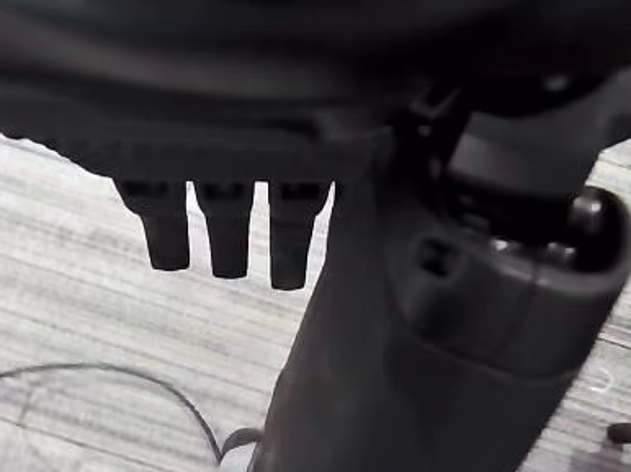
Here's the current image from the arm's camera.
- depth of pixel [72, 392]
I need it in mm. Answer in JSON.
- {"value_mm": 544}
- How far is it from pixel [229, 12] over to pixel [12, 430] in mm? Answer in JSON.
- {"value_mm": 630}
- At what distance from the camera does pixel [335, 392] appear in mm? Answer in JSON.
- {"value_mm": 85}
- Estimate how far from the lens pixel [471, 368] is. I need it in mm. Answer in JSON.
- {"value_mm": 71}
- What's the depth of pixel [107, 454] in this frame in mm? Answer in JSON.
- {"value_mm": 521}
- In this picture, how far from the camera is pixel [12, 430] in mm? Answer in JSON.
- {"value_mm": 519}
